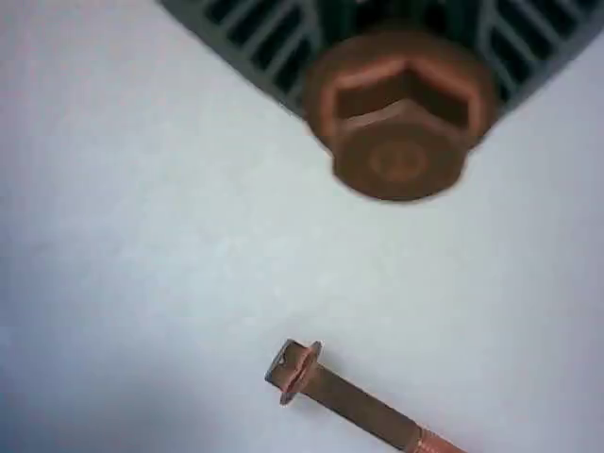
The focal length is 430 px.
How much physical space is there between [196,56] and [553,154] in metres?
0.25

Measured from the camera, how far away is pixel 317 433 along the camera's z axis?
278 millimetres

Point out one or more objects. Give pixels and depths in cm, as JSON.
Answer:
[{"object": "white sheet", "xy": [141, 236], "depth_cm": 29.9}, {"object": "loose bolt", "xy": [344, 401], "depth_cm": 23.6}, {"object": "copper bolt", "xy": [397, 131], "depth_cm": 6.6}]

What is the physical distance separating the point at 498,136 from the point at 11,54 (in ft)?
1.16

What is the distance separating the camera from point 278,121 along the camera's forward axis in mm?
292

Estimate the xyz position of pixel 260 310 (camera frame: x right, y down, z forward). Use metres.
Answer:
(-0.027, 0.057, 0.286)

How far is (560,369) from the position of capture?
0.865ft

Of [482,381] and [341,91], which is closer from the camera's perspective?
[341,91]

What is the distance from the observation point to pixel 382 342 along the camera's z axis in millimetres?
276

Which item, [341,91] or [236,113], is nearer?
[341,91]

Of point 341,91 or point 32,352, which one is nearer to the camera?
point 341,91

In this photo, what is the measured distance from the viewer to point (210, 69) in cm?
29.9

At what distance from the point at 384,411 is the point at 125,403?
0.579 feet

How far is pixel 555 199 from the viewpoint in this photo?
27.0cm

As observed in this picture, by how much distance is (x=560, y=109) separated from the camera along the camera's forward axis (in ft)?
0.89

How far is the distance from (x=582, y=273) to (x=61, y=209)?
0.35m

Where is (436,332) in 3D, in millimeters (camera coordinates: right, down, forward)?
(86, 68, 273)

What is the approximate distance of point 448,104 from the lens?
67mm
